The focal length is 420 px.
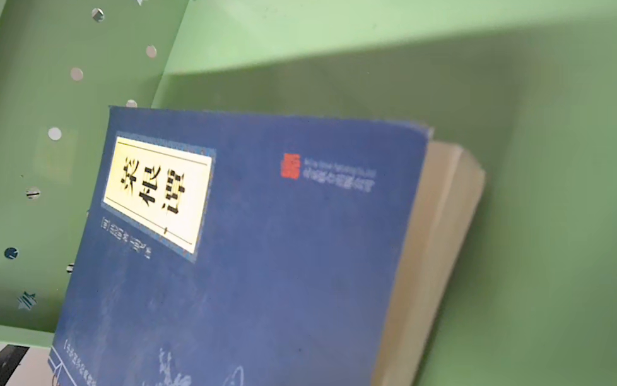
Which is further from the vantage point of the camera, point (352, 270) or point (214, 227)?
point (214, 227)

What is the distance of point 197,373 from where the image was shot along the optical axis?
4.62 inches

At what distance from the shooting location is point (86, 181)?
224 millimetres

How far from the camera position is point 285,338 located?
0.097 m

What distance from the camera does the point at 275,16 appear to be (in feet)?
0.623

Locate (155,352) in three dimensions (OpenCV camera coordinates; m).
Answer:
(-0.052, 0.051, 0.136)

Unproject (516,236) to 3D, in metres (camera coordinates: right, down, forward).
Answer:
(0.045, 0.010, 0.096)

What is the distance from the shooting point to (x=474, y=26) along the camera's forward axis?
12.1cm

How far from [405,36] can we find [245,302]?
0.289 ft

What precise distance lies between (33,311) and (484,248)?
0.222 m

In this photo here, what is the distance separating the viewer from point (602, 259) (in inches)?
3.29

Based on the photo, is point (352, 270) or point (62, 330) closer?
point (352, 270)

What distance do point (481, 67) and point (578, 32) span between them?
0.021 m

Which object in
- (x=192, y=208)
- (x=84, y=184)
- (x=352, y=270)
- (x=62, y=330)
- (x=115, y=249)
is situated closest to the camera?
(x=352, y=270)

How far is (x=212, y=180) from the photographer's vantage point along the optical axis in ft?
0.441

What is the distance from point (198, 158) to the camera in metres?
0.143

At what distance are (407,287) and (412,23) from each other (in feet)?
0.274

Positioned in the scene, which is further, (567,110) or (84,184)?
(84,184)

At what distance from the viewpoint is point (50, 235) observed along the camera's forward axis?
0.214 m

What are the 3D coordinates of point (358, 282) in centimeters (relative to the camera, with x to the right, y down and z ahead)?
(1.0, 1.8, 8.7)

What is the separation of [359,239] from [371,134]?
21 millimetres

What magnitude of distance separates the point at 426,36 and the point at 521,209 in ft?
0.191

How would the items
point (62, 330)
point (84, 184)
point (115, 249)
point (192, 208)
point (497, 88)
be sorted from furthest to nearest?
point (84, 184) → point (62, 330) → point (115, 249) → point (192, 208) → point (497, 88)
